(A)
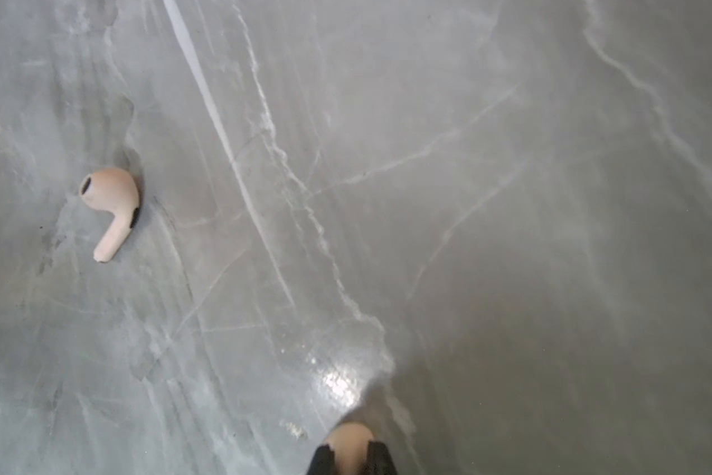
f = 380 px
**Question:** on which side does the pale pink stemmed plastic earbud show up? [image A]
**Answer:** left

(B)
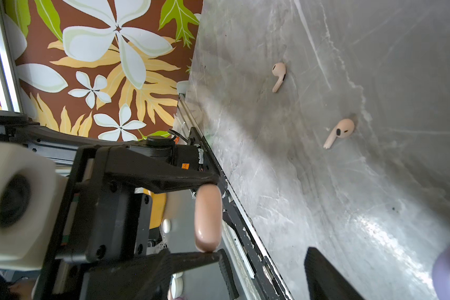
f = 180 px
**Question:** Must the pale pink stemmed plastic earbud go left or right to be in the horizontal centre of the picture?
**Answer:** left

